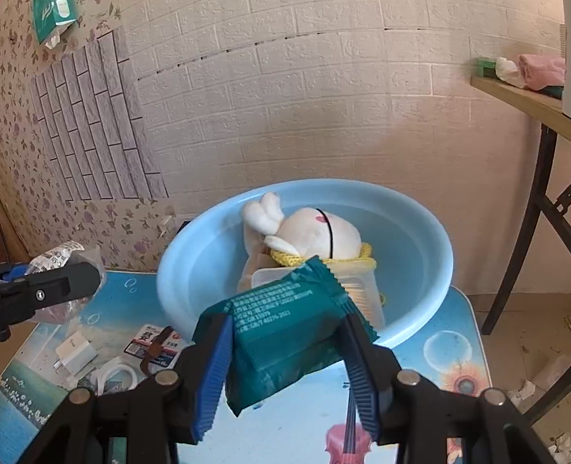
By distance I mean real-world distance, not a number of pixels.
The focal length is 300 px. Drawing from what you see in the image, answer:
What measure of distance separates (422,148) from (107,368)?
73.4cm

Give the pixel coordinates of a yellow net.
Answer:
[286, 259]

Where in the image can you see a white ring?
[117, 374]

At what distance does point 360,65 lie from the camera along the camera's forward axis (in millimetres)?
585

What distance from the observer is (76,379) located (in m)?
0.254

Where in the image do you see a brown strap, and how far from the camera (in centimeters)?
(155, 347), 24.9 centimeters

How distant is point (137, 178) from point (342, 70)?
73.6cm

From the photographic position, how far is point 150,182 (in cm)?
93.3

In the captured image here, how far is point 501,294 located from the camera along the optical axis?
68.5 centimetres

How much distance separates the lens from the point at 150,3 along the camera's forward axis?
0.583m

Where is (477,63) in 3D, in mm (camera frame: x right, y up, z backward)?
(424, 380, -493)

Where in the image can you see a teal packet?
(286, 333)

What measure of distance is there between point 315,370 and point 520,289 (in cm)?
101.5

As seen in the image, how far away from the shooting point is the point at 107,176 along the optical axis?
3.187ft

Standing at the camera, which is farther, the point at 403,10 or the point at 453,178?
the point at 453,178

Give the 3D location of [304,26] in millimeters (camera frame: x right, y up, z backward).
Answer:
(41, 461, -564)

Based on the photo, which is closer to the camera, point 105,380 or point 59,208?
point 105,380

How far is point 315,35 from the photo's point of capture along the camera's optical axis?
570mm

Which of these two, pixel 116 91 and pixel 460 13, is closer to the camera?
pixel 460 13

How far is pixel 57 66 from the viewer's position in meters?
0.742

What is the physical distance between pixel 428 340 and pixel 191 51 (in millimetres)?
792

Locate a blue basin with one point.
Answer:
(419, 298)

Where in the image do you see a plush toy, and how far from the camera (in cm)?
(316,229), 26.4 cm
